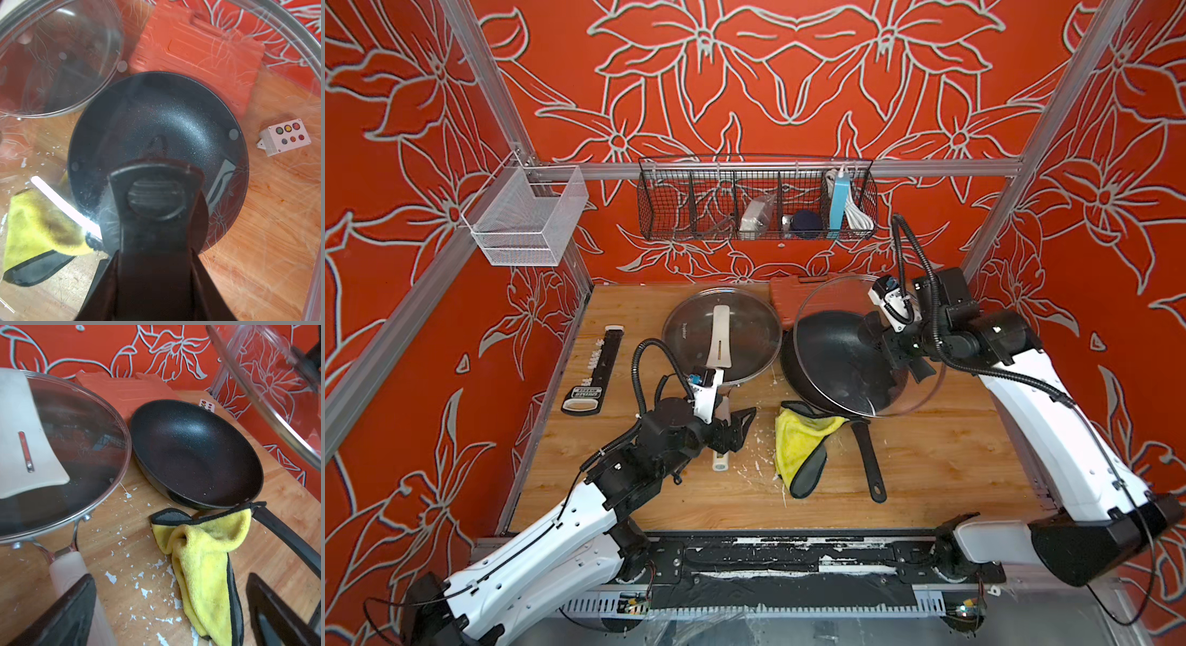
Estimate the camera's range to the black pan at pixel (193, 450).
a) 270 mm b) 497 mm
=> b
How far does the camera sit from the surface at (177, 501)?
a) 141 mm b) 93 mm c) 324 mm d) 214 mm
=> c
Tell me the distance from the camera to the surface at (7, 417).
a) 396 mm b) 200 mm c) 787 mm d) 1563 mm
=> b
